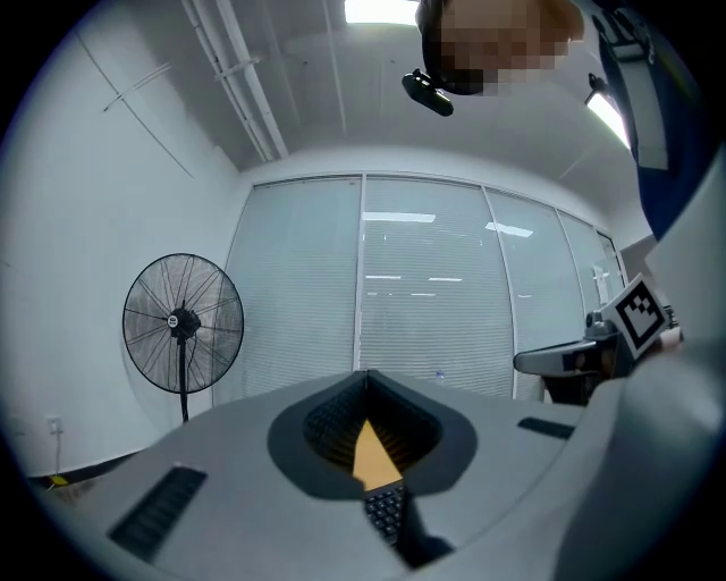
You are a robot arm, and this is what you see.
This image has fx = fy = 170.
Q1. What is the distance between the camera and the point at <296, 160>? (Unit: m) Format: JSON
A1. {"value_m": 1.29}

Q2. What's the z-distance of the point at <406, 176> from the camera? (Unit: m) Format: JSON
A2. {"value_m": 1.21}

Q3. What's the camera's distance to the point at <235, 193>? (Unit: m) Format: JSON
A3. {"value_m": 1.24}

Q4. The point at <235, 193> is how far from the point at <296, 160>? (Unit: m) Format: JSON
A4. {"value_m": 0.65}

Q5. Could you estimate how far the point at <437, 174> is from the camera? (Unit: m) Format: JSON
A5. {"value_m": 1.20}

